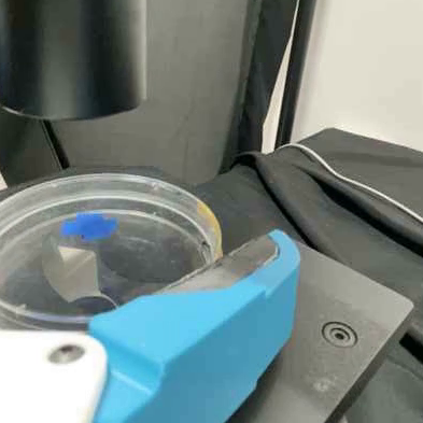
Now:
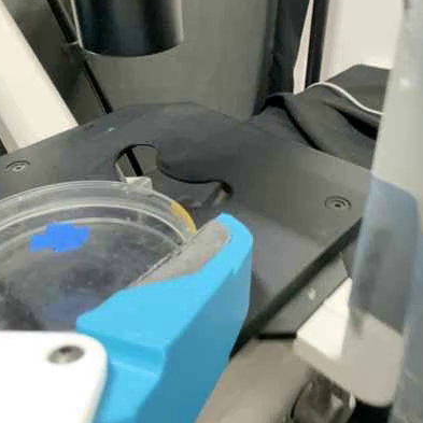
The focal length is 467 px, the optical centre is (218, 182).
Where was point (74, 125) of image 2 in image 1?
[3, 187]
